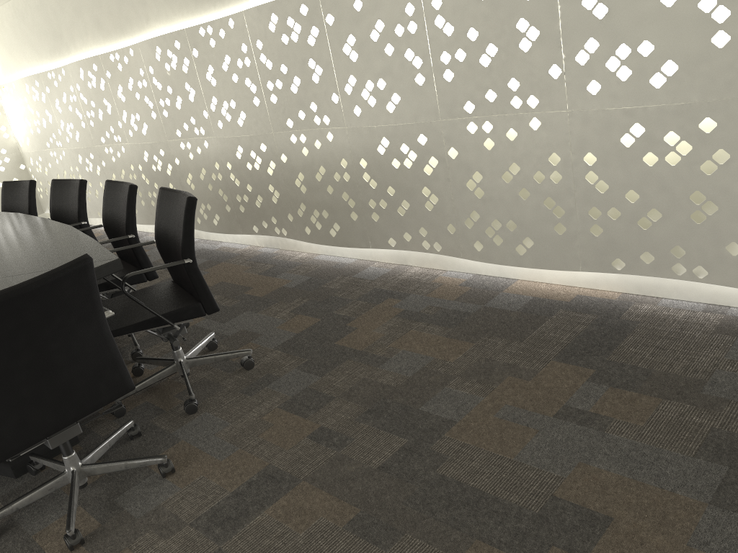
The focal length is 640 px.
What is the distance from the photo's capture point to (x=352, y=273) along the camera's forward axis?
3425 mm

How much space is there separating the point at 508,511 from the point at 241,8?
117 inches

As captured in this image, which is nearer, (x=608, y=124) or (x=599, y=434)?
(x=599, y=434)

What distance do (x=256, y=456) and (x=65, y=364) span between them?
640 mm

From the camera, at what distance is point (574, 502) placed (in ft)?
5.18

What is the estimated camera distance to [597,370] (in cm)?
210

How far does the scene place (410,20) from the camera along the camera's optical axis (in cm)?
270

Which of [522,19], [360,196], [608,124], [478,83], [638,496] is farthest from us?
[360,196]

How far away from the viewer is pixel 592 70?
225 cm

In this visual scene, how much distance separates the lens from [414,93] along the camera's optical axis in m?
2.82

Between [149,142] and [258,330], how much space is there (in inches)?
89.1

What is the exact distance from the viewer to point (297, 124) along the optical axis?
3.47 m

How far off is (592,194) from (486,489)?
128 cm

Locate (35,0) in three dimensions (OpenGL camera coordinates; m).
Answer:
(-2.67, 2.21, -5.12)

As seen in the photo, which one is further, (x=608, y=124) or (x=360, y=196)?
(x=360, y=196)

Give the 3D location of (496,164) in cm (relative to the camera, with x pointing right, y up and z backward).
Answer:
(54, 47, -269)

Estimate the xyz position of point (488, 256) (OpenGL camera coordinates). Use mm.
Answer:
(541, 89, -2880)

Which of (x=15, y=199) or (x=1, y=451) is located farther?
(x=15, y=199)

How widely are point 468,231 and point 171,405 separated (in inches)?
58.1

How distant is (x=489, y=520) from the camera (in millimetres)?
1578

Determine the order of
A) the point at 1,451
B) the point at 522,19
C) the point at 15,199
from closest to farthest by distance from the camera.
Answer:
the point at 1,451
the point at 522,19
the point at 15,199

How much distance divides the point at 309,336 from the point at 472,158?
41.2 inches

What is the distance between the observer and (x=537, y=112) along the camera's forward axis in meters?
2.48
